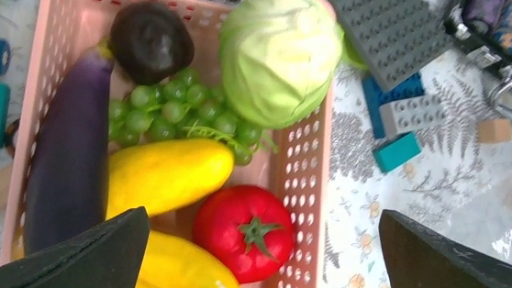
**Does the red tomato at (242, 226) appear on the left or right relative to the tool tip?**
left

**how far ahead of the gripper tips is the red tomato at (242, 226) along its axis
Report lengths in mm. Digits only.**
73

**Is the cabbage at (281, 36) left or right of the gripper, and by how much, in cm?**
right by 1.0

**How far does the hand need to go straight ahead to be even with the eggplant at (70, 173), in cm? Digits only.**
6.1

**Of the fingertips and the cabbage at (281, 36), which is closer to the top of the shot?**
the cabbage at (281, 36)

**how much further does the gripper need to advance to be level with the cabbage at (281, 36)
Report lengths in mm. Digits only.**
141

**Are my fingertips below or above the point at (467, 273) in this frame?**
above

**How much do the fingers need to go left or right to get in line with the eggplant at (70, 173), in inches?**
left by 4.4

